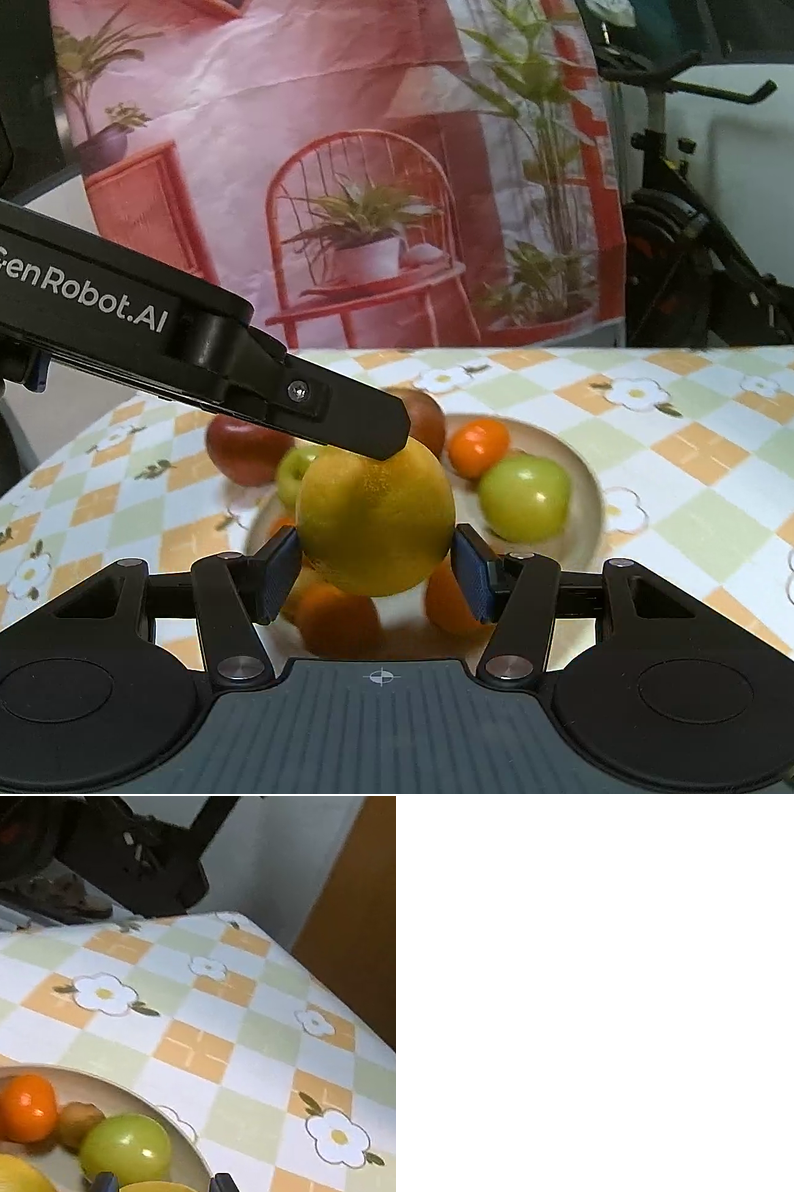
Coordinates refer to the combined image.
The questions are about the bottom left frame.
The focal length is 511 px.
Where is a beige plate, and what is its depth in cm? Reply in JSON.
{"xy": [122, 1098], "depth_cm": 30.6}
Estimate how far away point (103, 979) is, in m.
0.43
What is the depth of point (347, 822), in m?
1.17
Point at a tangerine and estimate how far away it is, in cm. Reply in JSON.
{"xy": [29, 1107], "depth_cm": 27.1}
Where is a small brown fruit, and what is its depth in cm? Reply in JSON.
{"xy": [81, 1122], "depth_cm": 27.9}
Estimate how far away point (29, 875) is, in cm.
126.2
